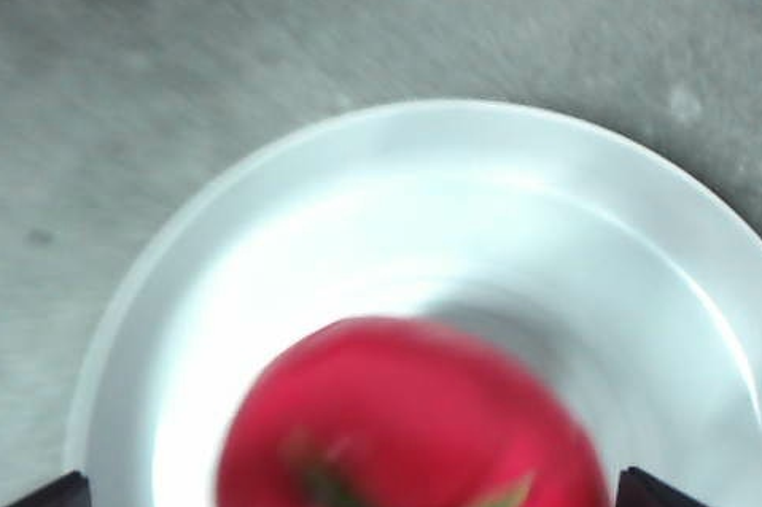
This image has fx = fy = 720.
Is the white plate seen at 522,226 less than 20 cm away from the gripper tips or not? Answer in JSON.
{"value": true}
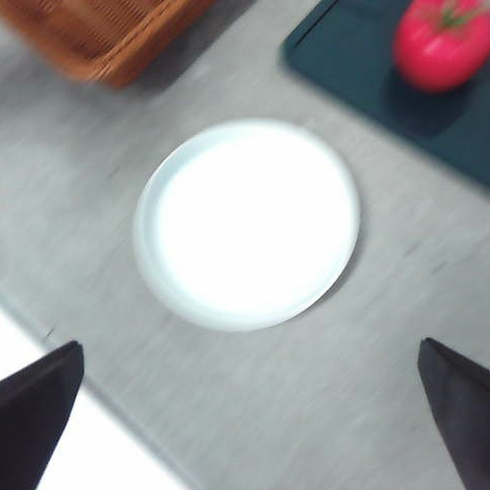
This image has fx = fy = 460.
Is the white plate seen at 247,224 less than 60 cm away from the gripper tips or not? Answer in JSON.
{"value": true}
